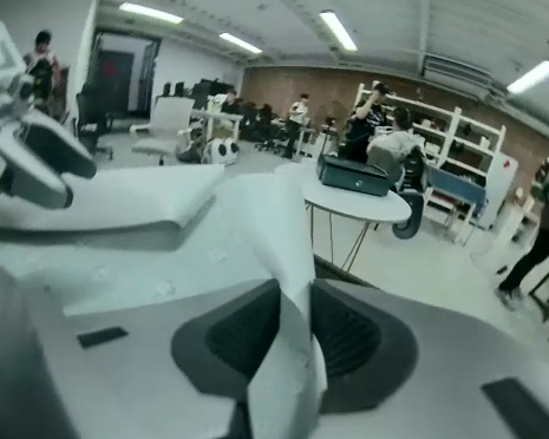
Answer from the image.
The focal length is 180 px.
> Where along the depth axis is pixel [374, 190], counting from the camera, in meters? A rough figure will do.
In this image, the depth of pixel [374, 190] is roughly 0.52 m.
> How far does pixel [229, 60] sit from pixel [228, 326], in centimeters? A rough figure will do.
The distance from pixel [228, 326] to pixel [229, 60] is 657 cm.
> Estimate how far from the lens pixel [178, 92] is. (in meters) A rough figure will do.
Pixel [178, 92] appears at a camera distance of 2.96 m.
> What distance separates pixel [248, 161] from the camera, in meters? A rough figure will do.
Along the camera's viewing axis, pixel [248, 161] is 3.18 m out.
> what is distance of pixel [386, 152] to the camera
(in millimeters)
Looking through the camera, pixel [386, 152] is about 1304 mm away.
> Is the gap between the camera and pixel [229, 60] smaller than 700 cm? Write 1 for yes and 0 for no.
1
